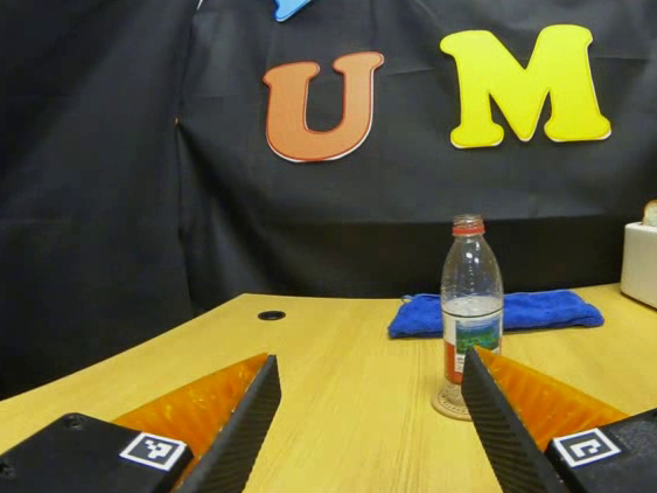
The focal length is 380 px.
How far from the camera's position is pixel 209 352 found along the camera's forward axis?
50.2 centimetres

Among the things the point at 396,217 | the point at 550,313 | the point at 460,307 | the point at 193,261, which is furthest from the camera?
the point at 193,261

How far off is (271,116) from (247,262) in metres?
0.402

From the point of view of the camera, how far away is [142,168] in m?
0.818

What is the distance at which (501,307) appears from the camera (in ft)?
1.031

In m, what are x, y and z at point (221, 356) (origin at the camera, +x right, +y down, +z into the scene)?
(-0.151, 0.175, 0.486)

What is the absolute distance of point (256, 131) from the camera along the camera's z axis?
2.783 ft

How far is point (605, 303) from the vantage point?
0.520 m

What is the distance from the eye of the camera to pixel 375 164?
0.746 m

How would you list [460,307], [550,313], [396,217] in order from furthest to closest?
[396,217] > [550,313] > [460,307]

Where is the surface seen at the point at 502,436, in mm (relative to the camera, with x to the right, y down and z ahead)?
(50, 68, 91)

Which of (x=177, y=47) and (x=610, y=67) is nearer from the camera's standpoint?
(x=610, y=67)

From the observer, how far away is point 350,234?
0.777 meters

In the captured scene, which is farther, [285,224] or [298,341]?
[285,224]

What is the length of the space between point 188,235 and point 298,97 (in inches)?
18.76

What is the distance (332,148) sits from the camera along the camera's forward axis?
78.0cm

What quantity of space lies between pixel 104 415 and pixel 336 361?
303 mm

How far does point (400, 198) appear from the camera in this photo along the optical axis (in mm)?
727

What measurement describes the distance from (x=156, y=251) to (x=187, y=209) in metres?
0.147

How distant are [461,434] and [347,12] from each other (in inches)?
38.45

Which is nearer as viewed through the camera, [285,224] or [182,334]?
[182,334]

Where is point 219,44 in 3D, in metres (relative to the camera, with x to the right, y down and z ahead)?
(-0.325, -0.620, 0.870)

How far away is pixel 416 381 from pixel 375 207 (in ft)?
1.448
